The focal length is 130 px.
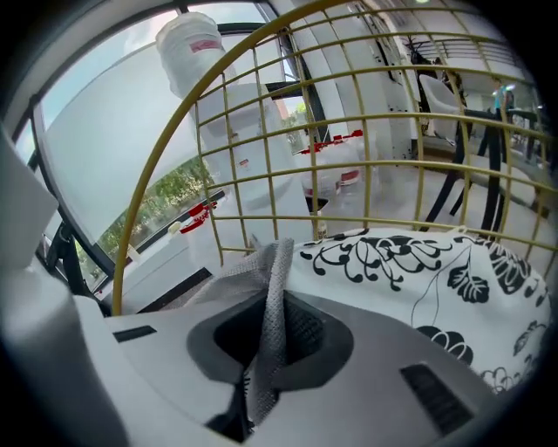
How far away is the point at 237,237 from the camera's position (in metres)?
0.55

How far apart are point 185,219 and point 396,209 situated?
5.197 ft

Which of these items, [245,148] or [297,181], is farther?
[297,181]

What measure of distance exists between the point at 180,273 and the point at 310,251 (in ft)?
3.36

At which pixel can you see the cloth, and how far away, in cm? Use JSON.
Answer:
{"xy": [252, 276], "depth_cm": 11.8}

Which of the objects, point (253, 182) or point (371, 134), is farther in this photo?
point (371, 134)

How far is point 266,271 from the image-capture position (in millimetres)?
115

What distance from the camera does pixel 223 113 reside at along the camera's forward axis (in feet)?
0.35

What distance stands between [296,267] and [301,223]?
57.6cm

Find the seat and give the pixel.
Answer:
(418, 271)

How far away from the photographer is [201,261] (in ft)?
1.63

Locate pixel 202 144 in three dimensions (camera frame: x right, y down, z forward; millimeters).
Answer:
(-245, -277, 369)

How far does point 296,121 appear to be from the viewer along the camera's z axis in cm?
116.2

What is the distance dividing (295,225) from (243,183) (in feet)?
1.06

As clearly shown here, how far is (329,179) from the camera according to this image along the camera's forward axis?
0.80 meters

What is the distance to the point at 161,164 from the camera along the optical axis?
2.530ft

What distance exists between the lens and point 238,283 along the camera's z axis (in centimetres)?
11.9

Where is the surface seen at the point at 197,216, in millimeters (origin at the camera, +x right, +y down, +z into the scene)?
(-311, -42, 481)

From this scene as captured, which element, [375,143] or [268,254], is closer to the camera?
[268,254]
